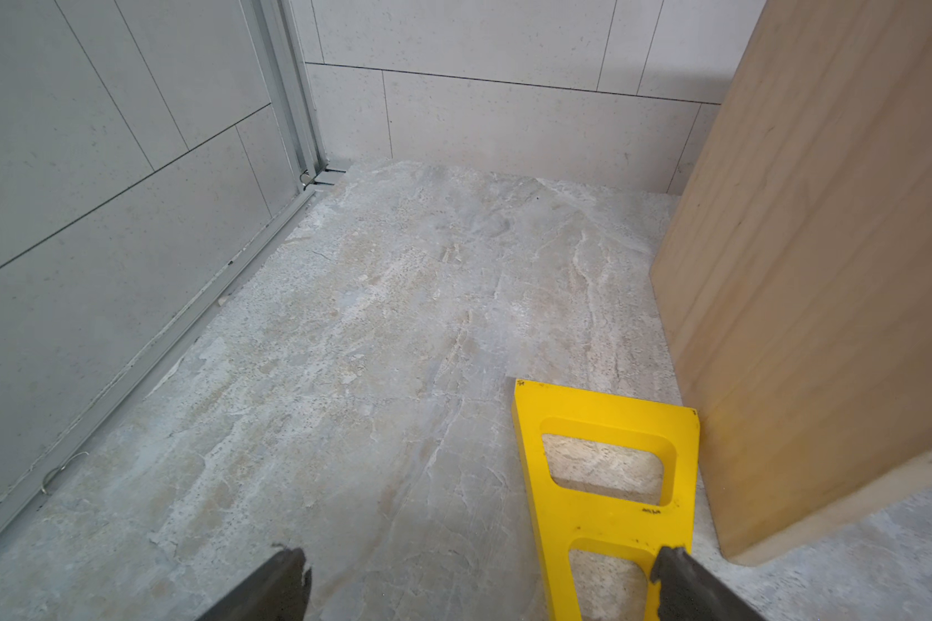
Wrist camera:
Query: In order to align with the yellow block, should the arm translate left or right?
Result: Right
